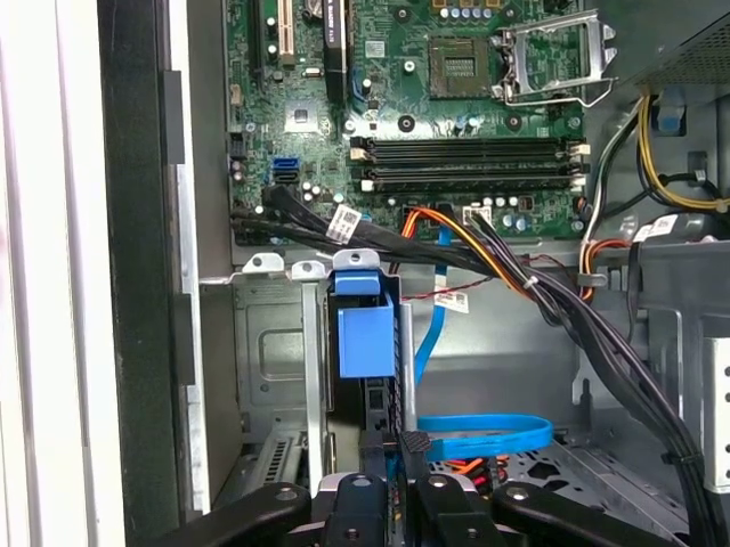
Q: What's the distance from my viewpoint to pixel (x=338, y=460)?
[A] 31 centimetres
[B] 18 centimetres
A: [B]
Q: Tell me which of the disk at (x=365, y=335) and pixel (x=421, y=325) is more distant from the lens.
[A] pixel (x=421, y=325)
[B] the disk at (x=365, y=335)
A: [A]
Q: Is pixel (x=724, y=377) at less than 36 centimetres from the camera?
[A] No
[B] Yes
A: [B]
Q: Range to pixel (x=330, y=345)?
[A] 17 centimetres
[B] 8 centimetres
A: [A]
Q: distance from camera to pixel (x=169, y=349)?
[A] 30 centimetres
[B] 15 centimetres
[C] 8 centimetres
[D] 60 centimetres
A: [B]
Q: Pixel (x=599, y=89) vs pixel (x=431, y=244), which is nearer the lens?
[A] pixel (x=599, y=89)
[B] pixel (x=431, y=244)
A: [B]
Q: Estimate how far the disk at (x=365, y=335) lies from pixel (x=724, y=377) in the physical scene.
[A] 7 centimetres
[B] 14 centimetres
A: [B]
